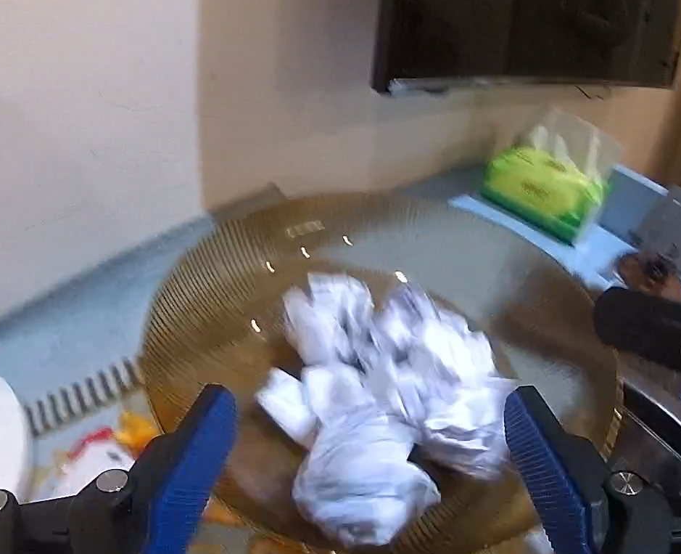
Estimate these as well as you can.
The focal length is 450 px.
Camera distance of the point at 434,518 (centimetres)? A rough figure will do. 21
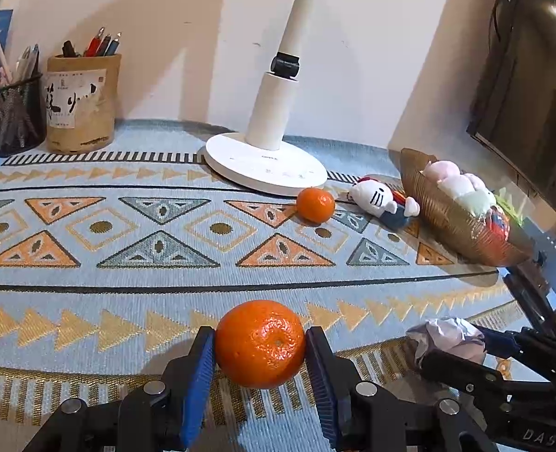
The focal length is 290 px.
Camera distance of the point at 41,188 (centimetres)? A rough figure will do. 21
